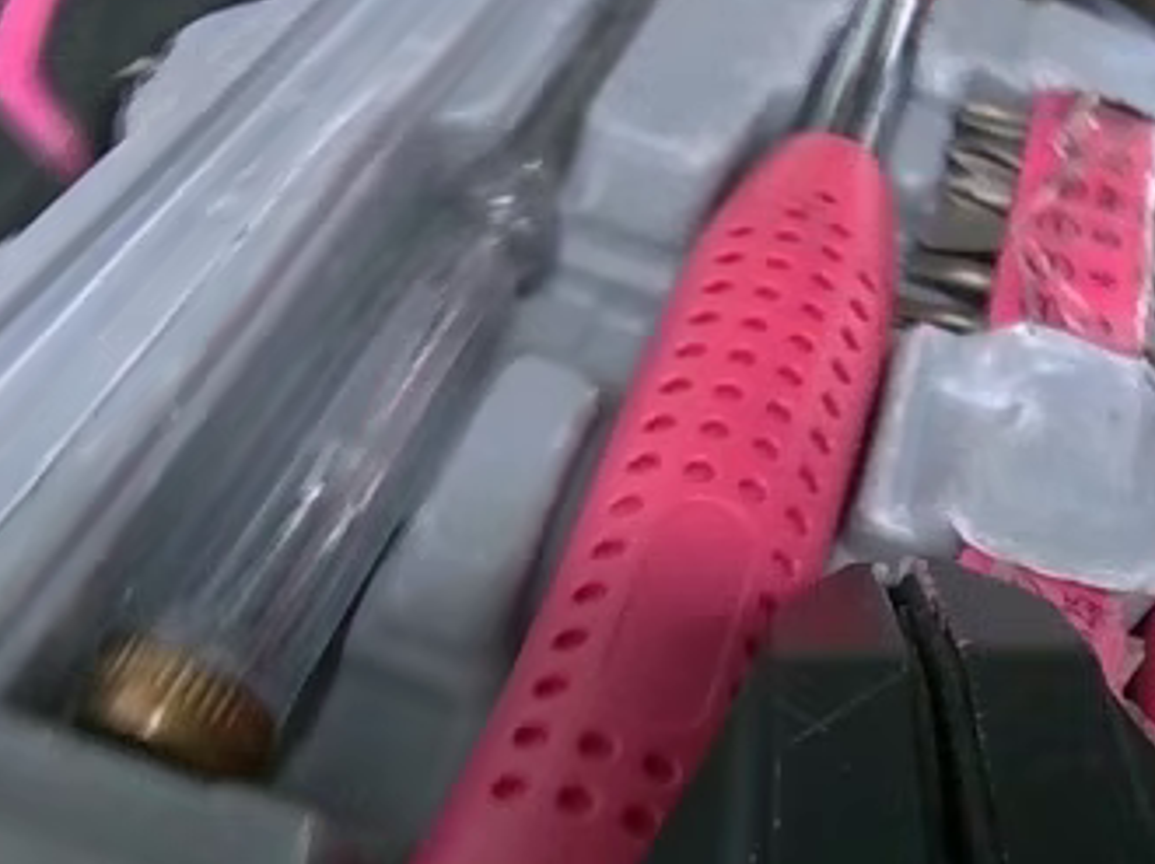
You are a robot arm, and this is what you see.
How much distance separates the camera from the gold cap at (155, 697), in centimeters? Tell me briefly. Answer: The gold cap at (155, 697) sits 9.1cm from the camera.
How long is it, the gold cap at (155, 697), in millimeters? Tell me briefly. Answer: Along its longest axis, the gold cap at (155, 697) measures 13mm.
